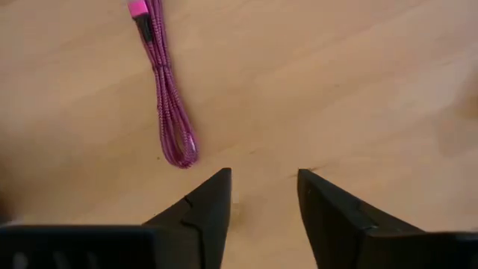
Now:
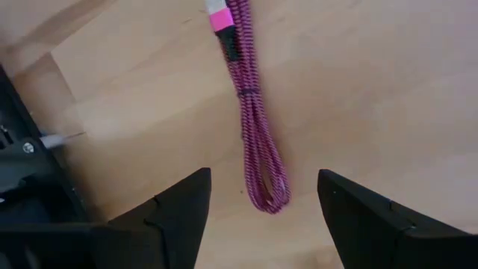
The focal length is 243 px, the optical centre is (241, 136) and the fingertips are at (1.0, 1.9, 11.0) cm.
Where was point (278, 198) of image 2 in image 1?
[189, 154]
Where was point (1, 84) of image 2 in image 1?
out of view
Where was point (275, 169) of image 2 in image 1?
[185, 131]
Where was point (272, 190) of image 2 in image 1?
[183, 148]
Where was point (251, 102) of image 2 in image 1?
[163, 75]
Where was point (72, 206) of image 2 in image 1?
out of view
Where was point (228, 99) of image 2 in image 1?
[145, 78]
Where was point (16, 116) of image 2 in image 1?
out of view
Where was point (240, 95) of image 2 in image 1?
[155, 69]
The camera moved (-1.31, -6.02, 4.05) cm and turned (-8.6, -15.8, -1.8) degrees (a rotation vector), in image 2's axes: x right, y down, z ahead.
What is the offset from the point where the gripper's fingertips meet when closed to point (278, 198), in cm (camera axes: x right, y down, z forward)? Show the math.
Match in image 1: (189, 154)
Lens distortion: small
Without the rotation = (189, 154) rotated by (8.6, 15.8, 1.8) degrees = (257, 117)
Shift in y = 117 − 198 = -81 px
Pixels from centre = 117 − 136 = -19 px
Depth = (focal length × move down − pixels from centre × move ahead) ÷ shift = (243 × (-6.02) − (-19) × 4.05) ÷ (-81) = (-1462.86 − (-76.95)) ÷ (-81) = -1385.91 ÷ (-81) = 17.1 cm
Right of the camera = (x − centre x) × depth ÷ focal length = (278 − 241) × 17.1 ÷ 243 = 2.6 cm
Down from the camera = (y − centre y) × depth ÷ focal length = (198 − 136) × 17.1 ÷ 243 = 4.4 cm
Offset = (right, down, depth) − fingertips = (2.6, 4.4, 17.1) − (1.0, 1.9, 11.0) = (1.6, 2.5, 6.1) cm
Would the fingertips close on that exact spot? no
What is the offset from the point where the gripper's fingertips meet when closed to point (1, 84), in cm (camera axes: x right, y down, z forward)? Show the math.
Match in image 1: out of view, so can't triangulate
Depth ≈ 20.2 cm
Right of the camera ≈ -20.2 cm
Down from the camera ≈ -4.4 cm
Offset = (right, down, depth) − fingertips = (-20.2, -4.4, 20.2) − (1.0, 1.9, 11.0) = (-21.2, -6.3, 9.2) cm
Would the fingertips close on that exact spot? no
